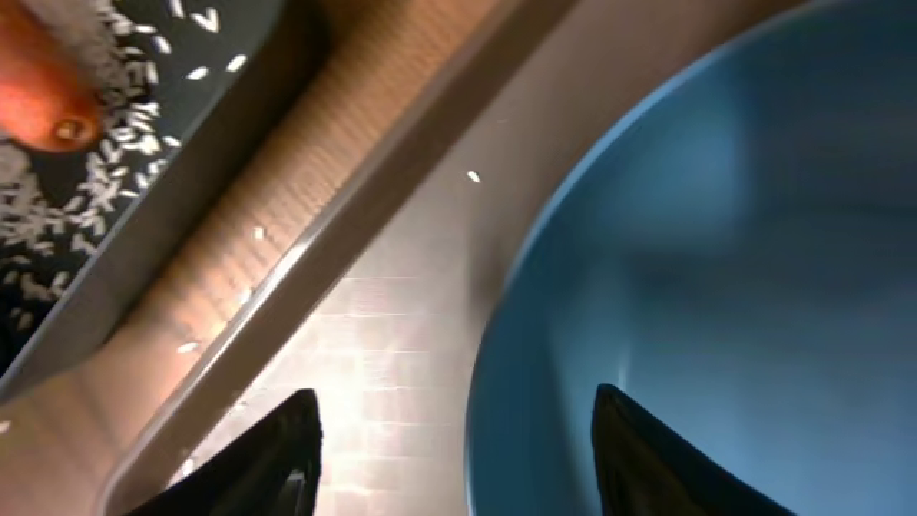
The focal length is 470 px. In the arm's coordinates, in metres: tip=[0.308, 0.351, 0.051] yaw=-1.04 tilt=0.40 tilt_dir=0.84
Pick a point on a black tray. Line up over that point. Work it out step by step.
Black tray: at (49, 327)
Spot straight below the gripper: (476, 355)
Gap right in the image ≈ -0.122 m
Gap up in the image ≈ 0.012 m
Image right, in the arm's axes = (cos(yaw), sin(yaw)) = (cos(-1.04), sin(-1.04)) = (0.506, -0.862)
Image up, in the arm's axes = (-sin(yaw), cos(yaw)) = (0.862, 0.506)
Move = gap right × image right + gap up × image up = -0.122 × (0.506, -0.862) + 0.012 × (0.862, 0.506) = (-0.051, 0.111) m
Target = tip + move = (0.308, 0.351) + (-0.051, 0.111) = (0.257, 0.462) m
Distance to move = √((-0.051)² + 0.111²) = 0.122 m
Lined up already (within 0.02 m)? 0.122 ≥ 0.02, so no
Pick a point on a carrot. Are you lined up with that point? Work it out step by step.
Carrot: at (49, 106)
Spot straight below the gripper: (476, 355)
Gap right in the image ≈ -0.127 m
Gap up in the image ≈ 0.077 m
Image right, in the arm's axes = (cos(yaw), sin(yaw)) = (cos(-1.04), sin(-1.04)) = (0.506, -0.862)
Image up, in the arm's axes = (-sin(yaw), cos(yaw)) = (0.862, 0.506)
Move = gap right × image right + gap up × image up = -0.127 × (0.506, -0.862) + 0.077 × (0.862, 0.506) = (0.002, 0.148) m
Target = tip + move = (0.308, 0.351) + (0.002, 0.148) = (0.310, 0.499) m
Distance to move = √(0.002² + 0.148²) = 0.148 m
Lined up (within 0.02 m)? 0.148 ≥ 0.02, so no
